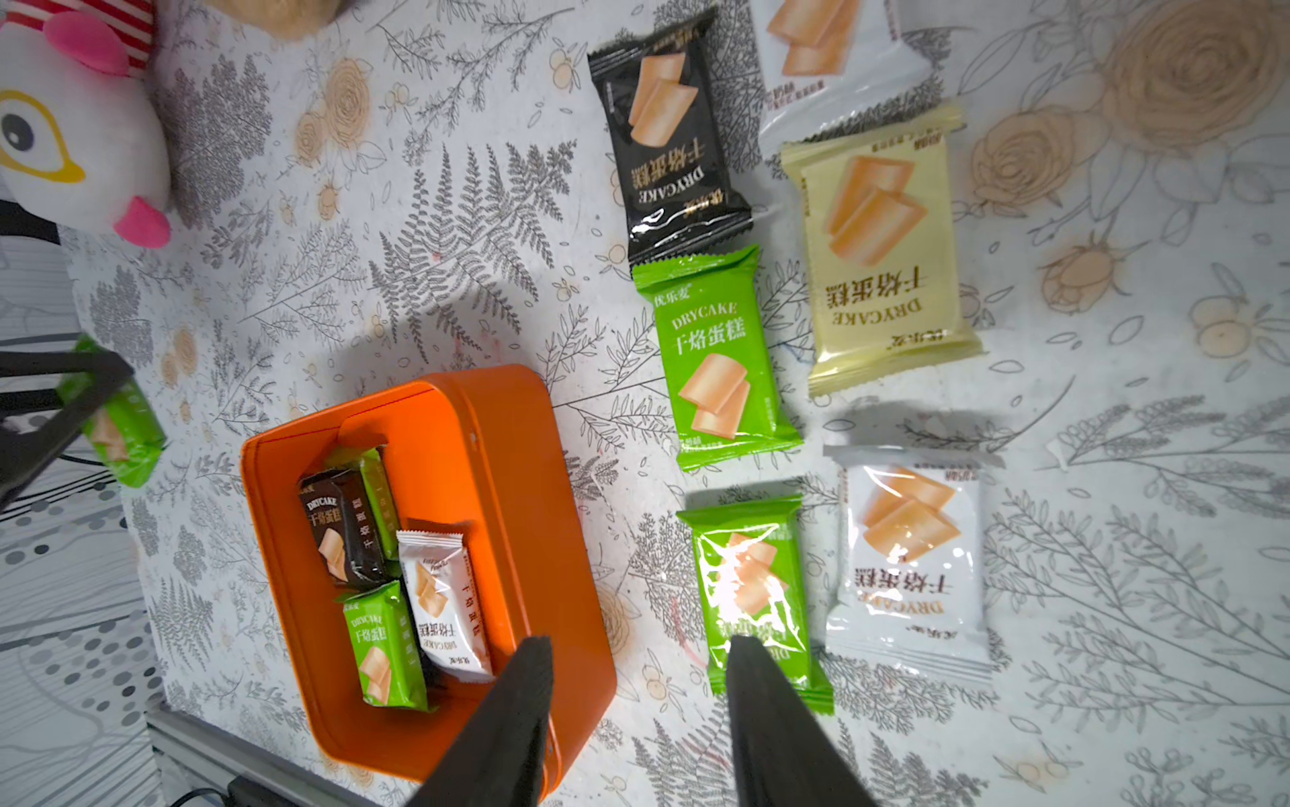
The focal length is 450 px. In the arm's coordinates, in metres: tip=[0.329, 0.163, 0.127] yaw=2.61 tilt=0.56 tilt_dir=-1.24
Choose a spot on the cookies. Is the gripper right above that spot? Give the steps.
Cookies: pixel (720, 358)
Going straight down, the gripper lands at: (745, 511)
Gap right in the image: about -0.011 m
Gap up in the image: about 0.058 m
Image right, in the arm's axes = (cos(yaw), sin(yaw)) = (cos(2.61), sin(2.61)) = (-0.862, 0.507)
Image up, in the arm's axes = (-sin(yaw), cos(yaw)) = (-0.507, -0.862)
Move = gap right * image right + gap up * image up = -0.011 * (-0.862, 0.507) + 0.058 * (-0.507, -0.862) = (-0.020, -0.056) m
Goal = tip + move = (0.329, 0.163) + (-0.020, -0.056) = (0.309, 0.107) m
Length of the move = sqrt((-0.020)^2 + (-0.056)^2) = 0.059 m
Lined up (within 0.02 m)? 0.059 >= 0.02, so no
